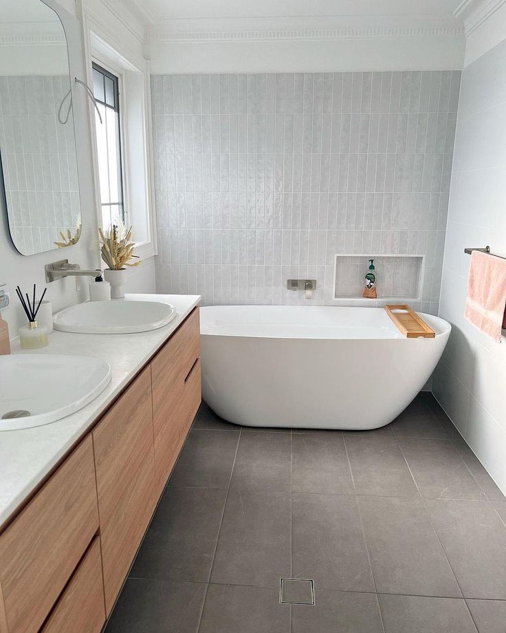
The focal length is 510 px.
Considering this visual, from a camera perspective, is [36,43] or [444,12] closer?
[36,43]

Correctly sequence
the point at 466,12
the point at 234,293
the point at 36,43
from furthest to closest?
the point at 234,293, the point at 466,12, the point at 36,43

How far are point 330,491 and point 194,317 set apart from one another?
3.53ft

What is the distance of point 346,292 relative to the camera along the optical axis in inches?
145

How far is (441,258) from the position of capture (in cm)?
350

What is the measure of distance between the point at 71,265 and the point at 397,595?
1.85 meters

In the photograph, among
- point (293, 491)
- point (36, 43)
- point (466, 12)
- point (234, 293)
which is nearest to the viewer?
point (36, 43)

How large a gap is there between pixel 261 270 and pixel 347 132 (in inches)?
42.5

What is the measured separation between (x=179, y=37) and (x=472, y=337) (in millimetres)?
2608

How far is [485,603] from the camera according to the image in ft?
5.93

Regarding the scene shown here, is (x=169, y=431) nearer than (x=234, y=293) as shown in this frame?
Yes

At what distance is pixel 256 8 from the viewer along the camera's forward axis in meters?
2.96

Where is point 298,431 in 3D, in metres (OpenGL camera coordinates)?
(0.28, -0.70, -3.08)

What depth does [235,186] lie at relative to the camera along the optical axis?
137 inches

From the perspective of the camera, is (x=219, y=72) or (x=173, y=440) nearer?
(x=173, y=440)

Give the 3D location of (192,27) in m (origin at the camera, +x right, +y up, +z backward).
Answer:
(-0.38, 1.82, -3.20)

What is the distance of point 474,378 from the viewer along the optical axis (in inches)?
114

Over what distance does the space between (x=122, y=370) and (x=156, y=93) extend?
2.50 m

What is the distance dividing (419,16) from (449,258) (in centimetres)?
148

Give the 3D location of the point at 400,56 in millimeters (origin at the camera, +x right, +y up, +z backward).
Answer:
(936, 1648, -3221)

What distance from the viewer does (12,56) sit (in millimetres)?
1757

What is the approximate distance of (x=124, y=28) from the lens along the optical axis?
2.89 metres

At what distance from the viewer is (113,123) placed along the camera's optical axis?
321 cm
